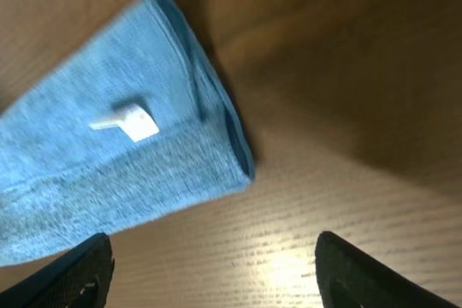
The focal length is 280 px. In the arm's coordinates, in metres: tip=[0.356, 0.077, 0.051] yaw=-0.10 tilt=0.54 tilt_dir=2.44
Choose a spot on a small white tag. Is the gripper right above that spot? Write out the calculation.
Small white tag: pixel (131, 119)
Where the gripper would land: (259, 205)
Offset right in the picture ≈ -0.069 m
Offset up in the picture ≈ 0.045 m
Picture right, in the arm's axes = (cos(yaw), sin(yaw)) = (cos(-0.10), sin(-0.10)) = (0.995, -0.100)
Picture up, in the arm's axes = (-sin(yaw), cos(yaw)) = (0.100, 0.995)
Move = offset right × picture right + offset up × picture up = -0.069 × (0.995, -0.100) + 0.045 × (0.100, 0.995) = (-0.064, 0.052) m
New position = tip + move = (0.356, 0.077) + (-0.064, 0.052) = (0.292, 0.129) m
Distance to move = √((-0.064)² + 0.052²) = 0.082 m
Lined up (within 0.02 m)? 0.082 ≥ 0.02, so no
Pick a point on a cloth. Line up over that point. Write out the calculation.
Cloth: pixel (59, 180)
Where the gripper would land: (259, 205)
Offset right in the picture ≈ -0.153 m
Offset up in the picture ≈ -0.001 m
Picture right, in the arm's axes = (cos(yaw), sin(yaw)) = (cos(-0.10), sin(-0.10)) = (0.995, -0.100)
Picture up, in the arm's axes = (-sin(yaw), cos(yaw)) = (0.100, 0.995)
Move = offset right × picture right + offset up × picture up = -0.153 × (0.995, -0.100) + (-0.001) × (0.100, 0.995) = (-0.152, 0.014) m
New position = tip + move = (0.356, 0.077) + (-0.152, 0.014) = (0.204, 0.091) m
Distance to move = √((-0.152)² + 0.014²) = 0.153 m
Lined up before moving (within 0.02 m)? 0.153 ≥ 0.02, so no
